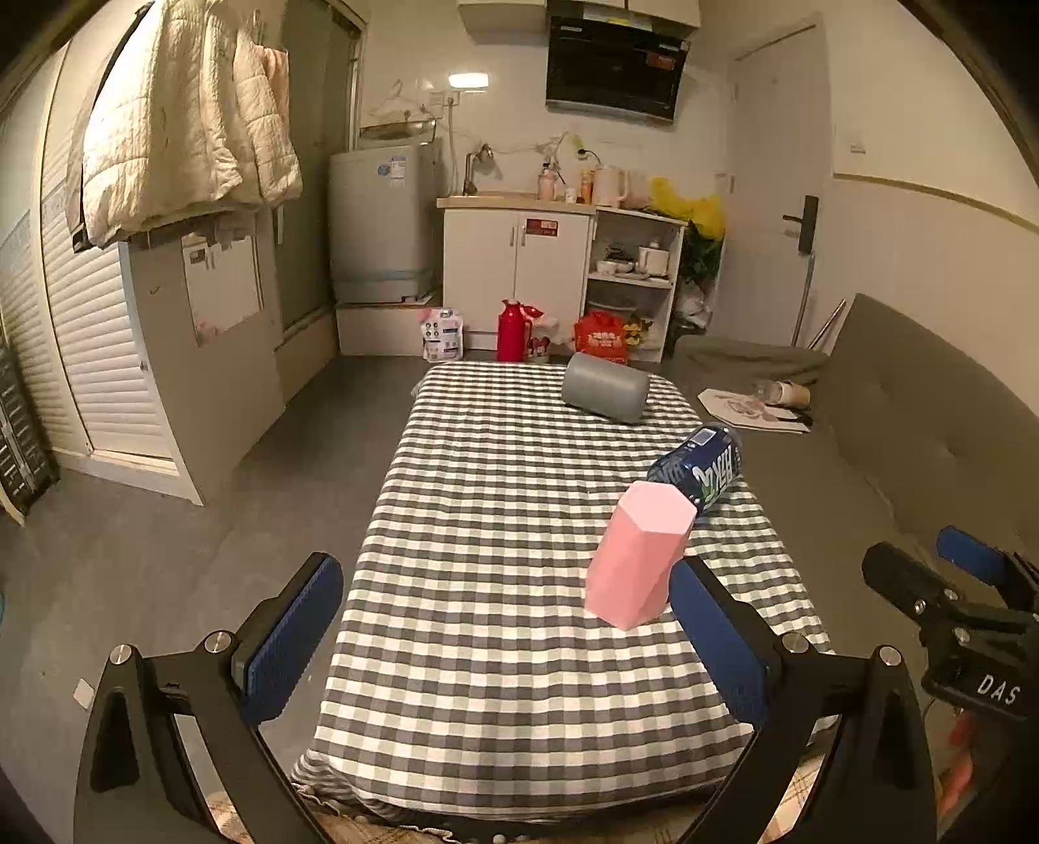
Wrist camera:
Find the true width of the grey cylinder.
6.7 cm.
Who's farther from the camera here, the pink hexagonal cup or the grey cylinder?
The grey cylinder.
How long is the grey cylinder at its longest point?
10.7 cm.
